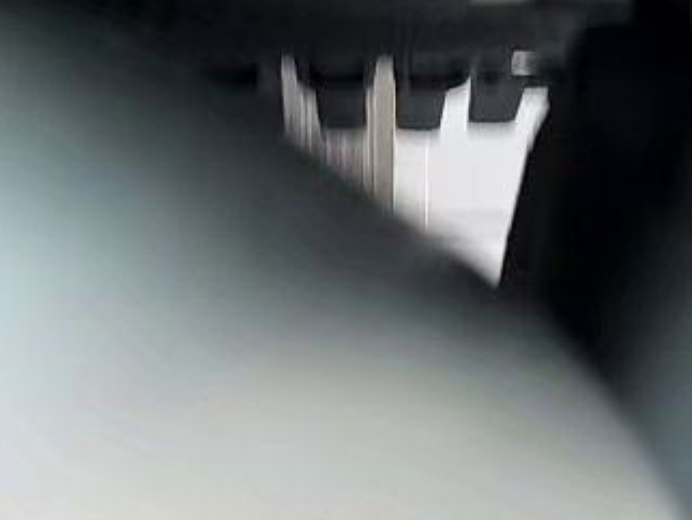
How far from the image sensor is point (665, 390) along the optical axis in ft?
0.134

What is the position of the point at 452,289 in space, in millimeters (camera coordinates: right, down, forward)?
(11, 3, 62)

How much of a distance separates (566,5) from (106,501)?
0.053 meters

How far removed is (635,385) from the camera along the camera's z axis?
0.139 ft

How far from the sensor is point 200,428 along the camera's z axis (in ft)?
0.174

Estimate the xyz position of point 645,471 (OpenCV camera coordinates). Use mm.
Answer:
(21, 15, 43)

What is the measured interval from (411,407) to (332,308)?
0.012 meters

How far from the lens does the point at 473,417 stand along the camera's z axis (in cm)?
5.5

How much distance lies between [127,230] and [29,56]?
0.055 feet

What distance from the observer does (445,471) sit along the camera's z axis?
0.174ft

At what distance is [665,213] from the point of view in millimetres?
40

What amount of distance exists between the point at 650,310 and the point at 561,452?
0.012 m

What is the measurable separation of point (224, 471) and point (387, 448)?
13 mm

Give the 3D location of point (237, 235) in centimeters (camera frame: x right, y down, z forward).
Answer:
(-1.0, -0.2, 6.1)

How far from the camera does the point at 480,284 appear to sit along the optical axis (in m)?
0.063

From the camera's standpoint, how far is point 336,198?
0.221 feet

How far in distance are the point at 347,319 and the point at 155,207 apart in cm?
2.1

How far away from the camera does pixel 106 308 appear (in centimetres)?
5.6
